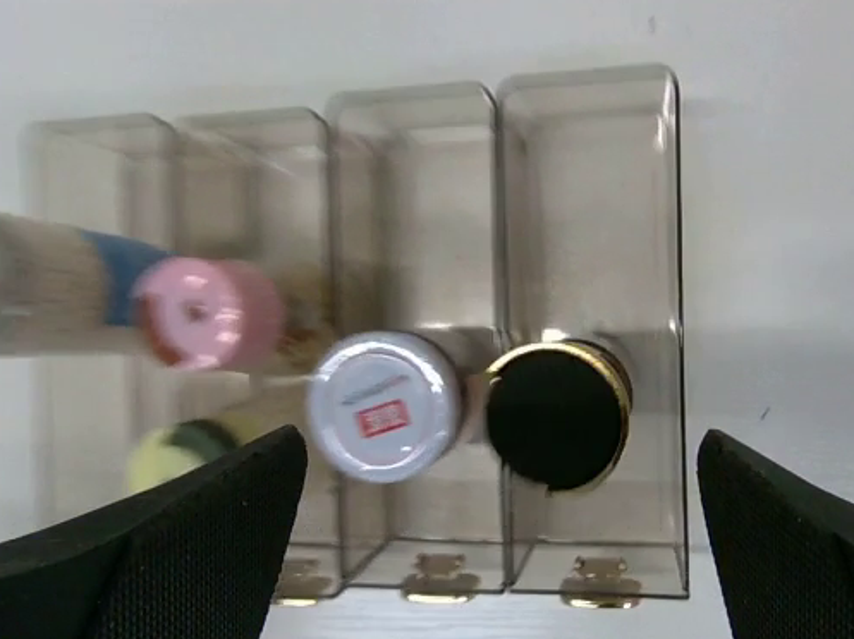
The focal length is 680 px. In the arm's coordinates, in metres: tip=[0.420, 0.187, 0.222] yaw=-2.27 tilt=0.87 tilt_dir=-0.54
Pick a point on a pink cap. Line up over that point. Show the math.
Pink cap: pixel (210, 313)
Spot straight below the gripper: (526, 425)
Error right in the picture ≈ -0.138 m
Error up in the picture ≈ 0.033 m
Picture right, in the arm's axes = (cos(yaw), sin(yaw)) = (cos(-2.27), sin(-2.27)) = (-0.644, -0.765)
Picture up, in the arm's axes = (-sin(yaw), cos(yaw)) = (0.765, -0.644)
Move = error right * picture right + error up * picture up = -0.138 * (-0.644, -0.765) + 0.033 * (0.765, -0.644) = (0.114, 0.084) m
Goal = tip + move = (0.420, 0.187) + (0.114, 0.084) = (0.534, 0.271) m
Distance to move = sqrt(0.114^2 + 0.084^2) = 0.142 m
Lined up before moving (within 0.02 m)? 0.142 >= 0.02, so no
